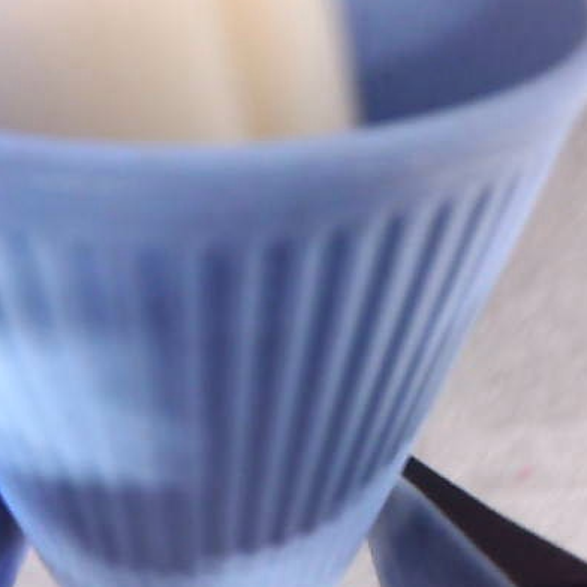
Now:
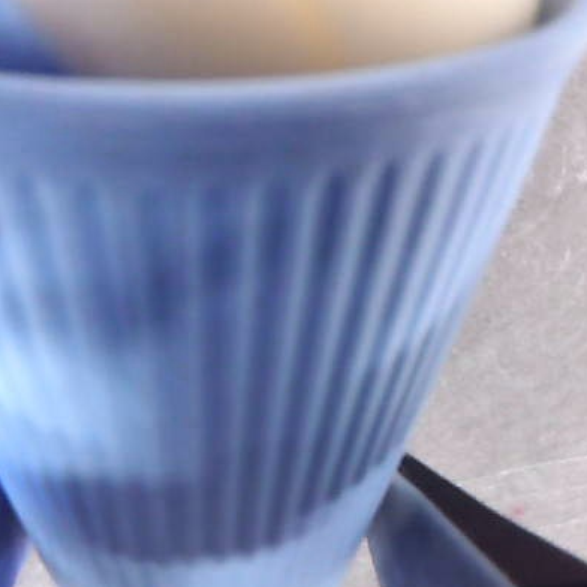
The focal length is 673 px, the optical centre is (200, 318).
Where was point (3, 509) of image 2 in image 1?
on the gripper
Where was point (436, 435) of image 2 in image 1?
[465, 386]
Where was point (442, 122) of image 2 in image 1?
moved
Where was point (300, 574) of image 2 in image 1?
on the gripper
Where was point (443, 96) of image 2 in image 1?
moved
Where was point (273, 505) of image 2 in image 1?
on the gripper
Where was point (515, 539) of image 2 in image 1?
on the gripper
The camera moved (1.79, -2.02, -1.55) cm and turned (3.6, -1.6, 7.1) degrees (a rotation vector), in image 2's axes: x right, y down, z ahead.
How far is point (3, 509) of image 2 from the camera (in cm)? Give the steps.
Match in image 1: it moves with the camera, so can't triangulate
Depth by eye ≈ 10.0 cm
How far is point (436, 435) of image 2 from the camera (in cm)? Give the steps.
Match in image 1: (465, 386)
Lens distortion: small
With the camera's turn undone = (465, 386) rotated by (-3.6, 1.6, -7.1) degrees = (498, 395)
Shift in x = 498 - 436 = 62 px
Pixels from centre = 498 - 200 = 298 px
Depth = (focal length · move right - pixels from centre · move ahead) / shift = (673 · 1.79 - 298 · (-1.55)) / 62 = (1204.67 - (-461.9)) / 62 = 1666.57 / 62 = 26.9 cm
